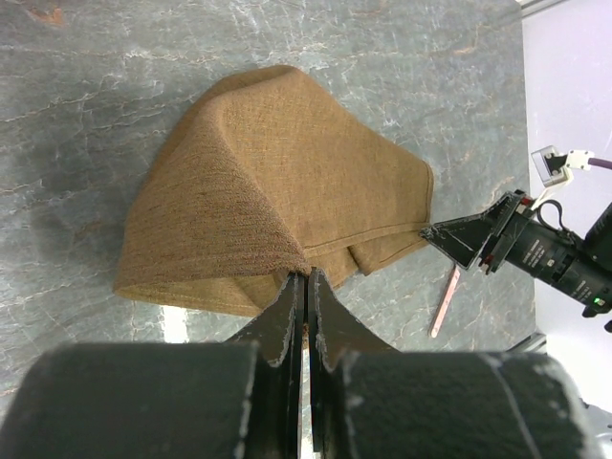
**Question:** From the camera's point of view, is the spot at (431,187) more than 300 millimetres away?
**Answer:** yes

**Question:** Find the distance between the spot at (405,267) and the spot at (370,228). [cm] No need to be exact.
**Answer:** They're about 12 centimetres apart.

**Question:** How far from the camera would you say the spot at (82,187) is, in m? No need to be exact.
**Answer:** 0.27 metres from the camera.

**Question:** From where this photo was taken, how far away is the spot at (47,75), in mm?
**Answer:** Approximately 255 millimetres.

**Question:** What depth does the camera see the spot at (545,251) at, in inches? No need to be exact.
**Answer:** I'd say 15 inches.

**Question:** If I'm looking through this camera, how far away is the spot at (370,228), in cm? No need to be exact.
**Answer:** The spot at (370,228) sits about 43 centimetres away.

